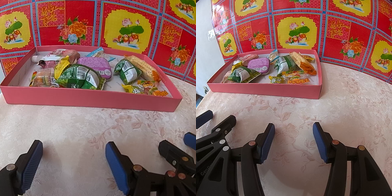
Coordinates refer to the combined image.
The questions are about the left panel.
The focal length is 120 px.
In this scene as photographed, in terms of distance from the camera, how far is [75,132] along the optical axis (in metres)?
0.132

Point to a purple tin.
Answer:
[95,67]

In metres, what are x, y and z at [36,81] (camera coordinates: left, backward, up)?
(0.092, -0.170, 0.027)

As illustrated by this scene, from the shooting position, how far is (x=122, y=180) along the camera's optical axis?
0.218 feet

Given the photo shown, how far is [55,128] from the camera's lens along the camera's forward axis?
132 mm

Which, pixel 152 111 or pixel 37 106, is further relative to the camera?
pixel 152 111

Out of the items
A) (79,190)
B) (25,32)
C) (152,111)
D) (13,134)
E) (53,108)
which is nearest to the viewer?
(79,190)

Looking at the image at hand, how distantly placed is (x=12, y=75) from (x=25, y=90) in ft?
0.195

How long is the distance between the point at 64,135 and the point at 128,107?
0.315ft

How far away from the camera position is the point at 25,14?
208 millimetres

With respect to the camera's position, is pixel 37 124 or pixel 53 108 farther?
pixel 53 108

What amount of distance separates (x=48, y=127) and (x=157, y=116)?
15.7cm

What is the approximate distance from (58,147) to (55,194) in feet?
0.164

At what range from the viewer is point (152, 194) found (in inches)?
3.47

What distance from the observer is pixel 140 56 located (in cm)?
29.5

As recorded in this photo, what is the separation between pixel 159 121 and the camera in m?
0.169

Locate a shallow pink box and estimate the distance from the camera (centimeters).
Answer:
(90, 99), 15.5 centimeters

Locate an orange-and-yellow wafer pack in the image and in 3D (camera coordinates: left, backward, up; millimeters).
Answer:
(141, 66), at (-87, -229, 62)

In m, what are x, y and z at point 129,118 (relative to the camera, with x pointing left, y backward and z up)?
(-0.044, -0.163, -0.026)

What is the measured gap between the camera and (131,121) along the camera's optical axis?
158mm
